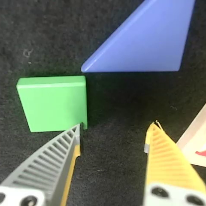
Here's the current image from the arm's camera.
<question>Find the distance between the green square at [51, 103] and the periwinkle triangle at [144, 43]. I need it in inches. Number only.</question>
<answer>2.2</answer>
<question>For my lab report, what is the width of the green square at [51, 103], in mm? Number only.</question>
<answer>36</answer>
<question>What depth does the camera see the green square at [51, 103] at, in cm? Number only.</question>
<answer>10.8</answer>
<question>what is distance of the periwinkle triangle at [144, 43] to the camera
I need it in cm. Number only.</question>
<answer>8.8</answer>
